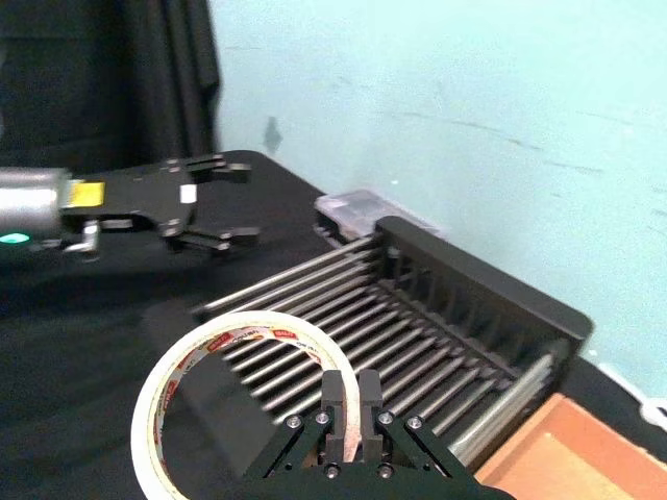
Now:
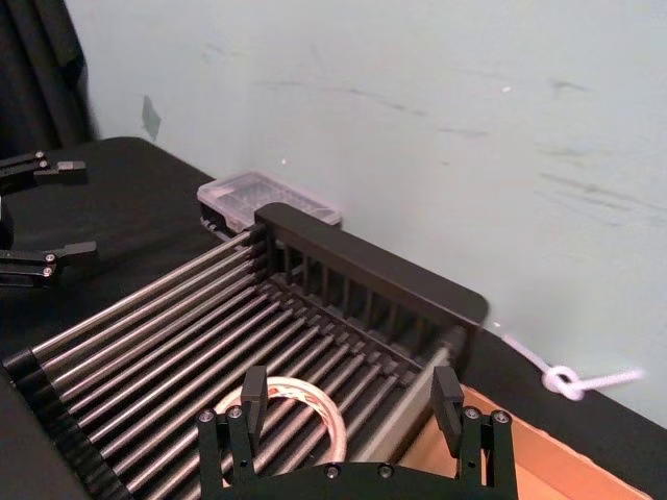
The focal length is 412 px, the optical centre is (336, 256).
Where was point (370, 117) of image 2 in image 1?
[487, 148]
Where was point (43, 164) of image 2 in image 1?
[220, 163]
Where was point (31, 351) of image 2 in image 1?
[204, 307]
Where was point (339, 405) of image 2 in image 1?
[436, 400]
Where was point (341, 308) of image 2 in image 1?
[443, 316]
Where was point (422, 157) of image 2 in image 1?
[534, 188]
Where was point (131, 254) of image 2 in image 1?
[256, 249]
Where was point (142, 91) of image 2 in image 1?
[269, 112]
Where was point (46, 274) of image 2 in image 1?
[222, 248]
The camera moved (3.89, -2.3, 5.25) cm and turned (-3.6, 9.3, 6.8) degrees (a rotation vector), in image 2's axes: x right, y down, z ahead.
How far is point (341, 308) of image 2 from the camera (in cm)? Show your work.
Match in image 1: (443, 316)
Lens distortion: small
Without the rotation = (443, 316) rotated by (3.6, -9.3, -6.8) degrees = (378, 280)
Disparity in x = 378 - 341 = 37 px
Pixels from centre = 378 - 336 = 42 px
Depth = (focal length * move right - pixels from centre * move ahead) / disparity = (412 * 3.89 - 42 * 5.25) / 37 = (1602.68 - 220.5) / 37 = 1382.18 / 37 = 37.4 cm
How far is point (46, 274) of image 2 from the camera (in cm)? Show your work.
Match in image 1: (222, 248)
Lens distortion: small
Without the rotation = (222, 248) rotated by (3.6, -9.3, -6.8) degrees = (144, 239)
Disparity in x = 144 - 46 = 98 px
Pixels from centre = 144 - 336 = -192 px
Depth = (focal length * move right - pixels from centre * move ahead) / disparity = (412 * 3.89 - (-192) * 5.25) / 98 = (1602.68 - (-1008)) / 98 = 2610.68 / 98 = 26.6 cm
